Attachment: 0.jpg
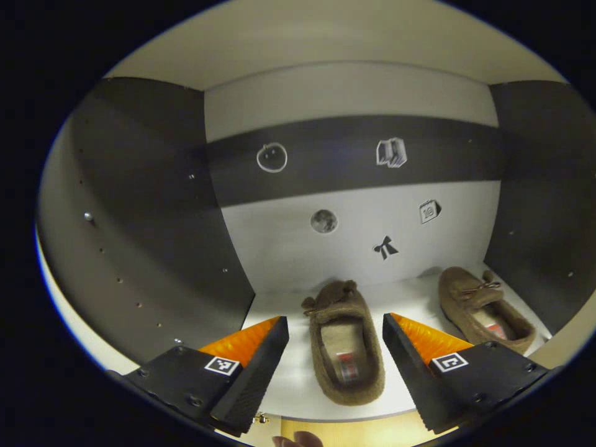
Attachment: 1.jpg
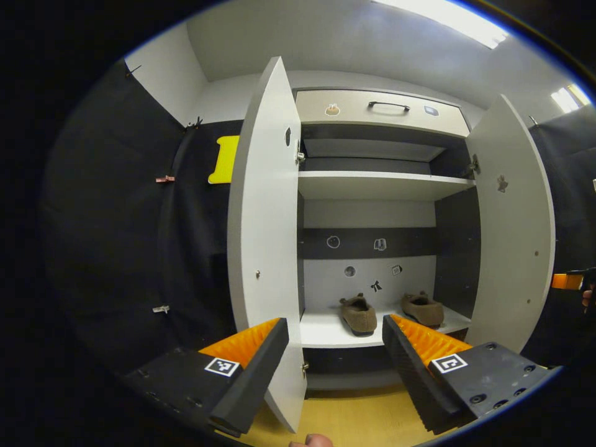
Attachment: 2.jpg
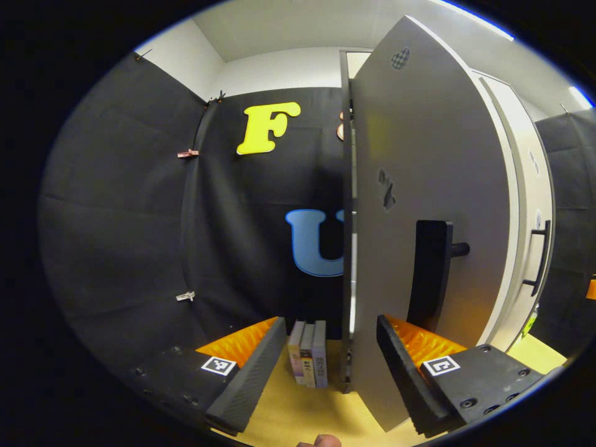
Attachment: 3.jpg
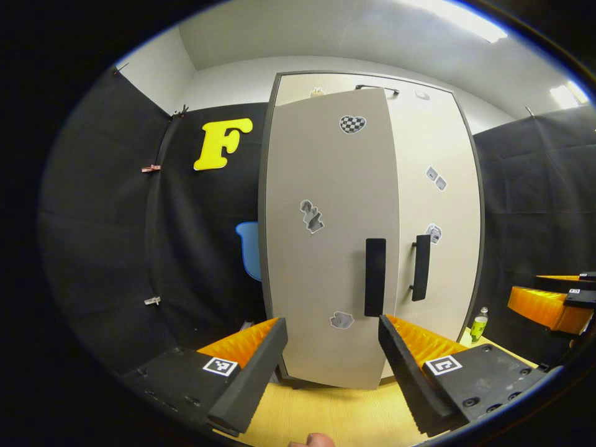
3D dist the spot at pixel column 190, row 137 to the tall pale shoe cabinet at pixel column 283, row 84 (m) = 0.697
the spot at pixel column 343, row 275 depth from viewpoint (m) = 0.288
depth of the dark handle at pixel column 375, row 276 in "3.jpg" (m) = 0.245
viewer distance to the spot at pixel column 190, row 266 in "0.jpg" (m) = 0.215
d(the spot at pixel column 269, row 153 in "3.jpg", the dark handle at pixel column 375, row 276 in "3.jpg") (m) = 0.316
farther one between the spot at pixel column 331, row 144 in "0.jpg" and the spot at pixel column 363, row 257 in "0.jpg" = spot at pixel column 363, row 257 in "0.jpg"
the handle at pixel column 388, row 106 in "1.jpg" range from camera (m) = 0.433
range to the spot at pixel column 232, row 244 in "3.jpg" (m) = 0.910
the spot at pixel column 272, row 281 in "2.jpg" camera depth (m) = 0.862
